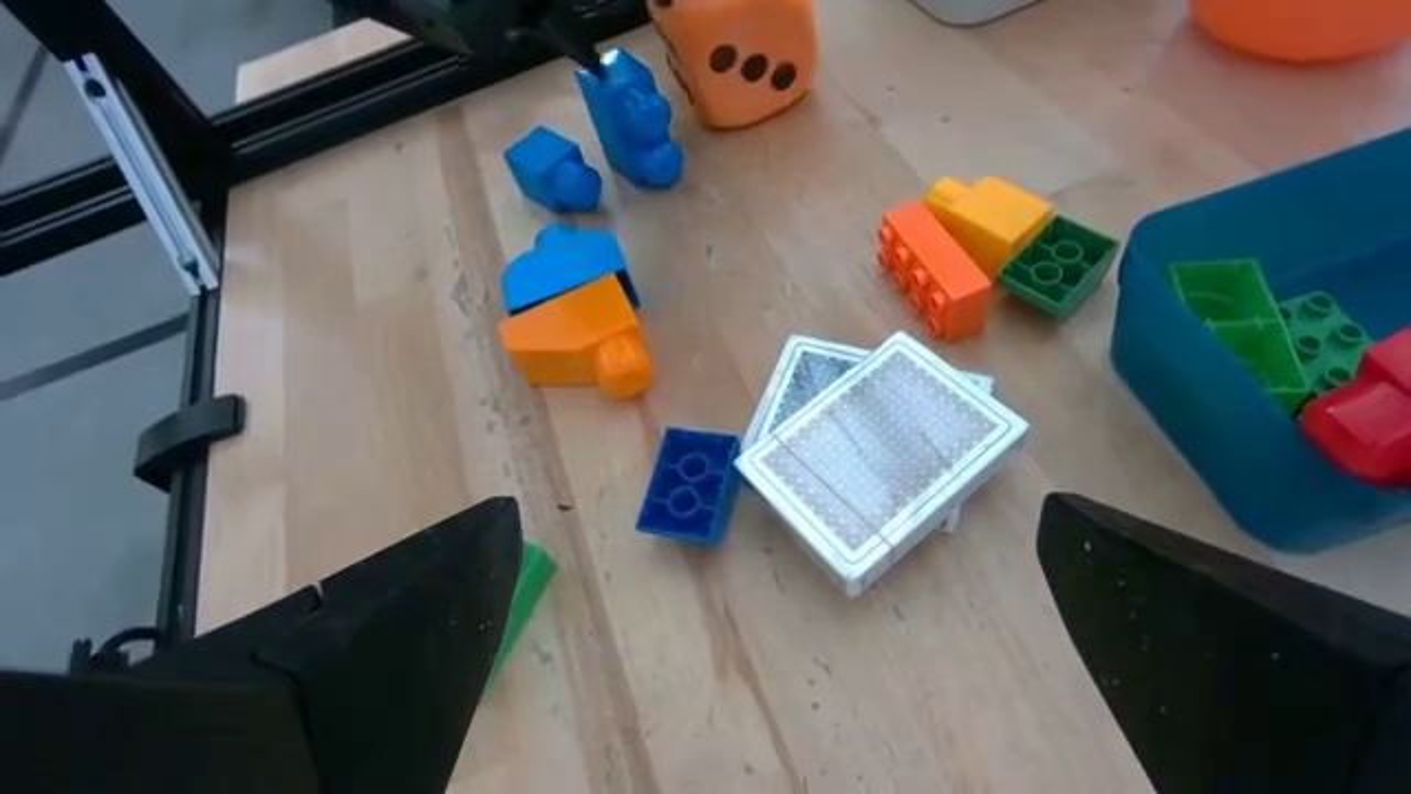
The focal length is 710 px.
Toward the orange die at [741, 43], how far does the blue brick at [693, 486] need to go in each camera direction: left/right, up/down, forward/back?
2.5 cm to the right, then 24.0 cm up, then 11.3 cm forward.
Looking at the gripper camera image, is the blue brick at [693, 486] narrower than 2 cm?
No.
